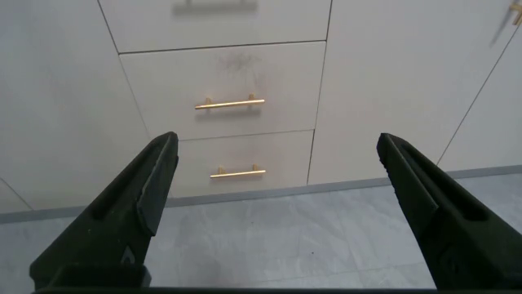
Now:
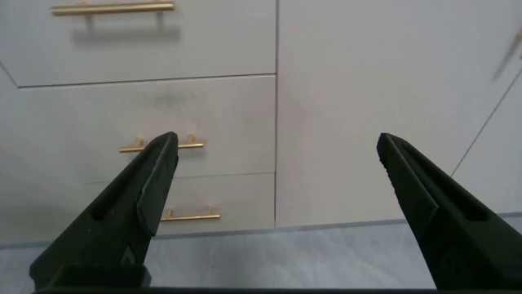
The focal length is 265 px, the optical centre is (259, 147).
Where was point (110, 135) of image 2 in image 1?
[185, 96]
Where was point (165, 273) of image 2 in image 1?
[210, 232]
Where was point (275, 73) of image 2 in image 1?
[325, 40]
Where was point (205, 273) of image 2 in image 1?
[246, 229]
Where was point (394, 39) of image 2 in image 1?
[417, 10]
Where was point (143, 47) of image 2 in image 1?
[228, 18]
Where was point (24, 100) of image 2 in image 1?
[122, 64]
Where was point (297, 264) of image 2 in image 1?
[326, 218]
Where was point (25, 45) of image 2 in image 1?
[137, 16]
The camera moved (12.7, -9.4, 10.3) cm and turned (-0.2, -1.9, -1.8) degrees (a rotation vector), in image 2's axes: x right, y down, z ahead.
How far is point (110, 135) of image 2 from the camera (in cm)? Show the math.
Same point in image 1: (185, 96)
Lens distortion: small
With the camera's turn undone = (185, 96) rotated by (0.2, 1.9, 1.8) degrees = (196, 93)
Parallax in x = 196 - 110 = 86 px
Pixels from centre = 196 - 259 = -63 px
Depth = (focal length * move right - pixels from centre * move ahead) / parallax = (265 * 12.7 - (-63) * 10.3) / 86 = (3365.5 - (-648.9)) / 86 = 4014.4 / 86 = 46.7 cm
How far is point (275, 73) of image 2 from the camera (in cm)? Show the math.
Same point in image 1: (325, 40)
Lens distortion: small
With the camera's turn undone = (325, 40) rotated by (0.2, 1.9, 1.8) degrees = (338, 40)
Parallax in x = 338 - 275 = 63 px
Pixels from centre = 338 - 259 = 79 px
Depth = (focal length * move right - pixels from centre * move ahead) / parallax = (265 * 12.7 - 79 * 10.3) / 63 = (3365.5 - 813.7) / 63 = 2551.8 / 63 = 40.5 cm
